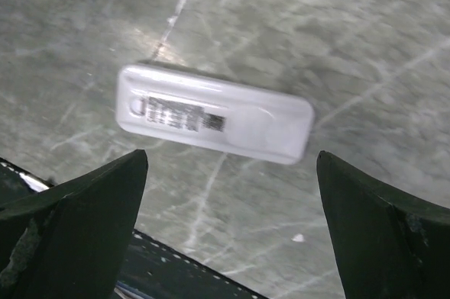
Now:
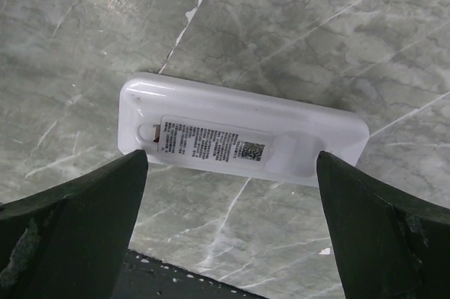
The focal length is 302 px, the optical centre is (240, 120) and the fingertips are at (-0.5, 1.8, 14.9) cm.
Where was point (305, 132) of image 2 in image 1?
[257, 108]
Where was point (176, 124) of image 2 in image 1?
[158, 98]
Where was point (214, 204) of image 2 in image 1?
[195, 181]
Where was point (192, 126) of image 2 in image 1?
[170, 101]
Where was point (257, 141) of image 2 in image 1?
[218, 113]
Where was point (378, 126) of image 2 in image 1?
[327, 111]
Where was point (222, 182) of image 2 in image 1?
[201, 161]
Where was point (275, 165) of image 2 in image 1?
[236, 138]
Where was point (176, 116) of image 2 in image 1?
[157, 92]
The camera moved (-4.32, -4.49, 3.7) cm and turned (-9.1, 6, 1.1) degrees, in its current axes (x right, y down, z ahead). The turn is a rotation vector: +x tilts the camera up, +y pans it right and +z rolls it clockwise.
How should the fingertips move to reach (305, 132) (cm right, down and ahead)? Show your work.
Same point in image 1: (257, 108)
Lens distortion: small
Without the rotation = (257, 108) rotated by (9.1, -6, -1.1) degrees = (225, 59)
Disparity in x = 225 − 305 = -80 px
Pixels from centre = 225 − 240 = -15 px
Depth = (focal length × move right − pixels from centre × move ahead) / disparity = (302 × (-4.32) − (-15) × 3.7) / (-80) = (-1304.64 − (-55.5)) / (-80) = -1249.14 / (-80) = 15.6 cm
Right of the camera = (x − centre x) × depth / focal length = (305 − 240) × 15.6 / 302 = 3.4 cm
Down from the camera = (y − centre y) × depth / focal length = (132 − 120) × 15.6 / 302 = 0.6 cm
From the fingertips = (right, down, depth) − fingertips = (3.4, 0.6, 15.6) − (-0.5, 1.8, 14.9) = (3.9, -1.2, 0.7) cm
Is that point where the fingertips would close? maybe
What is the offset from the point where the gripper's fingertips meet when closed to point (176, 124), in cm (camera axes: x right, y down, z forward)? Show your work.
Same point in image 1: (158, 98)
Lens distortion: small
Without the rotation = (158, 98) rotated by (9.1, -6, -1.1) degrees = (119, 49)
Disparity in y = 49 − 124 = -75 px
Pixels from centre = 49 − 120 = -71 px
Depth = (focal length × move down − pixels from centre × move ahead) / disparity = (302 × (-4.49) − (-71) × 3.7) / (-75) = (-1355.98 − (-262.7)) / (-75) = -1093.28 / (-75) = 14.6 cm
Right of the camera = (x − centre x) × depth / focal length = (176 − 240) × 14.6 / 302 = -3.1 cm
Down from the camera = (y − centre y) × depth / focal length = (124 − 120) × 14.6 / 302 = 0.2 cm
From the fingertips = (right, down, depth) − fingertips = (-3.1, 0.2, 14.6) − (-0.5, 1.8, 14.9) = (-2.6, -1.6, -0.3) cm
Is that point where the fingertips would close? maybe
